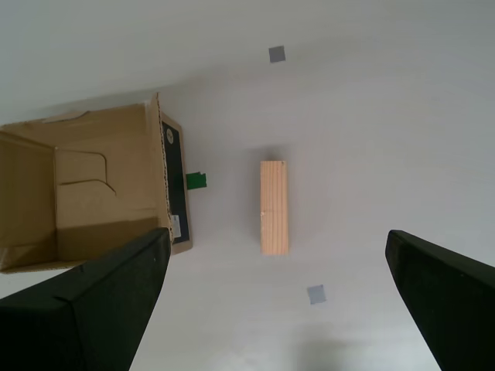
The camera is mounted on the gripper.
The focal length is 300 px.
[INFO] the wooden block longest dimension: 4.9 inches
[INFO] grip width for the wooden block: 1.4 inches
[INFO] which nearer the box or the wooden block: the wooden block
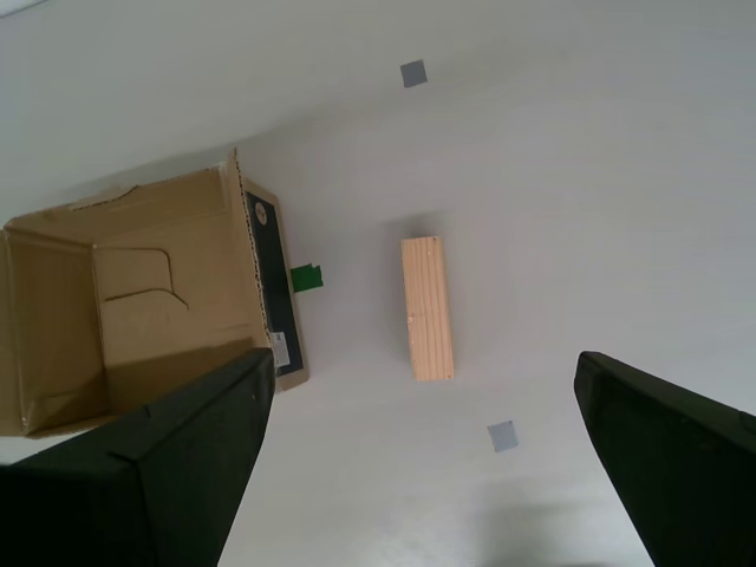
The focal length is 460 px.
[INFO] which nearer the wooden block or the box at pixel <137, 288>: the wooden block
